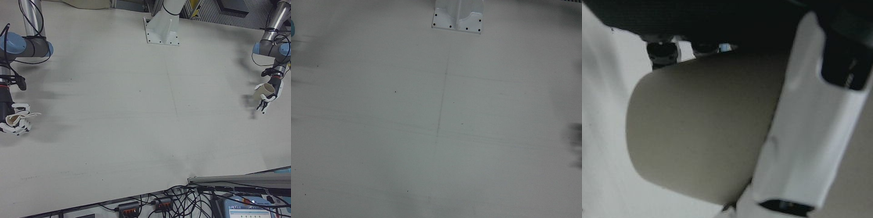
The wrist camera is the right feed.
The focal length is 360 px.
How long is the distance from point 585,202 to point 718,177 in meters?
0.16

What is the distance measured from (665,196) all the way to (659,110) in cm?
28.4

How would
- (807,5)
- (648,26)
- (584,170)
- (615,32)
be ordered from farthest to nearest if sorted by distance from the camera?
(615,32) → (584,170) → (648,26) → (807,5)

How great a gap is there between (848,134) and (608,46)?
0.821 ft

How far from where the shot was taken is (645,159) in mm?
130

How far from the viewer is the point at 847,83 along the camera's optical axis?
2.90 inches

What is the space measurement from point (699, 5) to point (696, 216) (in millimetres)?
458

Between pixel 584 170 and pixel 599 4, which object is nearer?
pixel 599 4

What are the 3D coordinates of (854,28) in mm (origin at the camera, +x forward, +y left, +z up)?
(69, -23, 15)

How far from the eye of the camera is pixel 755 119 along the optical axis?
0.352 feet

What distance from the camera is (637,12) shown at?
9.0 centimetres

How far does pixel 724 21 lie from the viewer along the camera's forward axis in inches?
3.61

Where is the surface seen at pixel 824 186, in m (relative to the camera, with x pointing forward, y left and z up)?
(0.083, -0.022, -0.018)

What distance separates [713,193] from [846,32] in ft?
0.23

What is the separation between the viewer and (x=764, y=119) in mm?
106

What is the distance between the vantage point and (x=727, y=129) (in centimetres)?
11.1

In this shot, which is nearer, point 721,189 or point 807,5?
point 807,5

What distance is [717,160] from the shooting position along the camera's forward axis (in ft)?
0.37

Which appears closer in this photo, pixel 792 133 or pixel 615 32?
pixel 792 133

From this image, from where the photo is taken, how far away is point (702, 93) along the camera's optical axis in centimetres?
11.6

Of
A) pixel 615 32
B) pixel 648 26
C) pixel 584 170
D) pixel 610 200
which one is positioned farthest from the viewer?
pixel 615 32

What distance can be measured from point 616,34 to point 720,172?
23.0cm

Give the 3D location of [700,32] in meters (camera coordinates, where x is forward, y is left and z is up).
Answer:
(0.098, 0.007, 0.020)
